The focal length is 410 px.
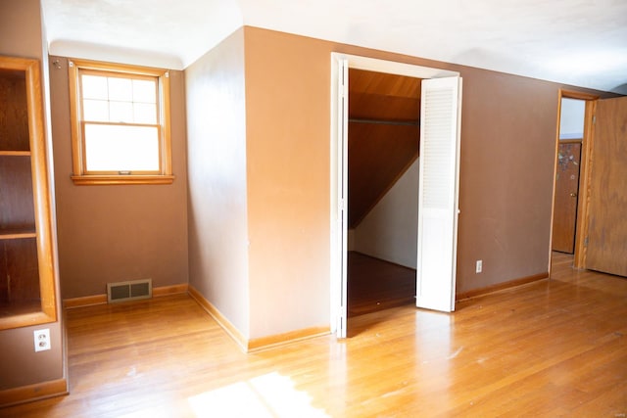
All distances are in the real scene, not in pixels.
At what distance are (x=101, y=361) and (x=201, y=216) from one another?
58.2 inches

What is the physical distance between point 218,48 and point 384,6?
4.27ft

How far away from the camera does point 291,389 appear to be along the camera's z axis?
2.44m

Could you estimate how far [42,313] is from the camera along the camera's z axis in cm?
232

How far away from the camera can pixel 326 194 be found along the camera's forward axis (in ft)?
10.3

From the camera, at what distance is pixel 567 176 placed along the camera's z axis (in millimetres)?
6098

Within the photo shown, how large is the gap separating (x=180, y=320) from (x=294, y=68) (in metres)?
2.27

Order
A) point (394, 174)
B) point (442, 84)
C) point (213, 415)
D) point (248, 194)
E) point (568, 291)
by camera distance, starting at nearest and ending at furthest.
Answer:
point (213, 415)
point (248, 194)
point (442, 84)
point (568, 291)
point (394, 174)

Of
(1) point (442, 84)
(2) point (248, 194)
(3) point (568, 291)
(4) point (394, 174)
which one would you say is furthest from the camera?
(4) point (394, 174)

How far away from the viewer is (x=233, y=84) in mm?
2953

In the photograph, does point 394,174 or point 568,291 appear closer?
point 568,291

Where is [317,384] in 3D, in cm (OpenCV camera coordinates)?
(3, 106, 250)

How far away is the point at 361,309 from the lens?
3.79m

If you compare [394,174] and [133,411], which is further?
[394,174]

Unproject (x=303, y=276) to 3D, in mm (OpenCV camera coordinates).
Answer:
(-77, 505, 3088)

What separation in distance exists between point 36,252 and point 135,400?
42.1 inches

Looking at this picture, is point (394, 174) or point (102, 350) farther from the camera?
point (394, 174)

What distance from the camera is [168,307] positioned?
12.5 feet

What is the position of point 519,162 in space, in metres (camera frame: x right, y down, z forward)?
(2.18, -0.49, 4.36)

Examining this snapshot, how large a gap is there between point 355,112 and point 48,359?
3.18 m

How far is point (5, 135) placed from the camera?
7.89 ft

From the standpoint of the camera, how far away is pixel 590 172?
511cm

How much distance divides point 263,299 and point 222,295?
59 cm
